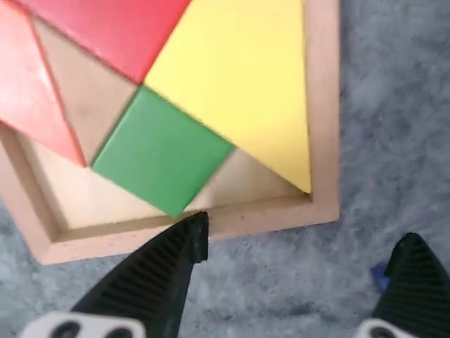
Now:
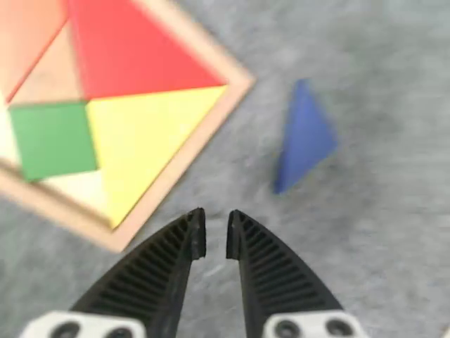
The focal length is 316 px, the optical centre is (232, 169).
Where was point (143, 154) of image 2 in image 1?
hidden
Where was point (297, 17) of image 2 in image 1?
[383, 24]
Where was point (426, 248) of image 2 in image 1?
out of view
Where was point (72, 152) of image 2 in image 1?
hidden
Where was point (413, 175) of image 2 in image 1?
out of view
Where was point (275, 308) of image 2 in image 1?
on the gripper
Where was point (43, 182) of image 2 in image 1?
hidden
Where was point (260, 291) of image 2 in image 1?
on the gripper
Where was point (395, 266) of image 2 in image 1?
out of view
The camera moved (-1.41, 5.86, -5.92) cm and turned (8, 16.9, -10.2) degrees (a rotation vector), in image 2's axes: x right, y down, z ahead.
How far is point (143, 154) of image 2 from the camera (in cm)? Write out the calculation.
Same point in image 1: hidden, so can't triangulate
Estimated depth ≈ 16.8 cm
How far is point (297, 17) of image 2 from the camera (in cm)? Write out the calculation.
Same point in image 1: (383, 24)
Lens distortion: small
Corrected for the turn = (383, 24) rotated by (-8, -16.9, 10.2) degrees = (292, 102)
Parallax in y = 102 - 17 = 85 px
Pixels from centre = 102 - 169 = -67 px
Depth = (focal length × move down - pixels from centre × move ahead) / parallax = (316 × 5.86 - (-67) × (-5.92)) / 85 = (1851.76 - 396.64) / 85 = 1455.12 / 85 = 17.1 cm
